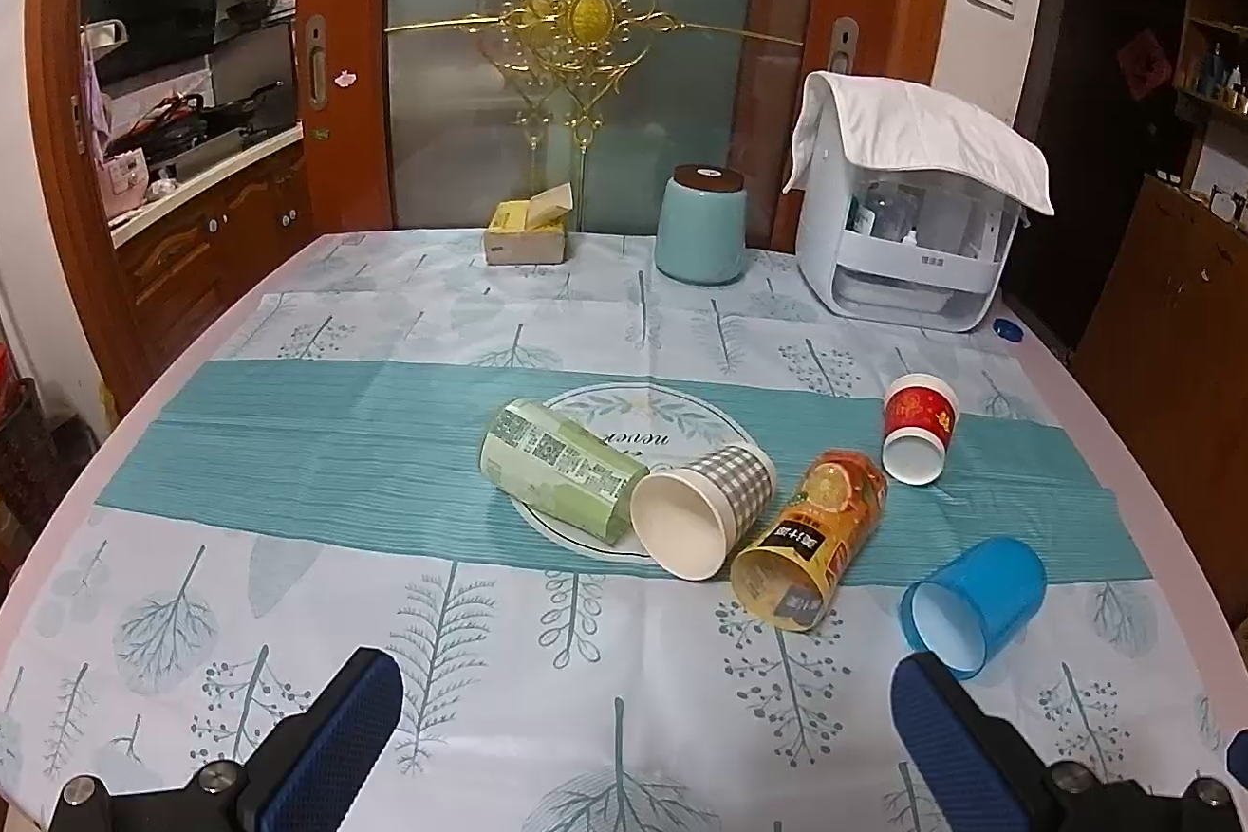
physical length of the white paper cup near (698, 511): 0.095m
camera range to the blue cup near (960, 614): 0.322m
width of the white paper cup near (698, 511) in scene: 0.065m
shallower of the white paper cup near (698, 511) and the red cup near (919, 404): the white paper cup
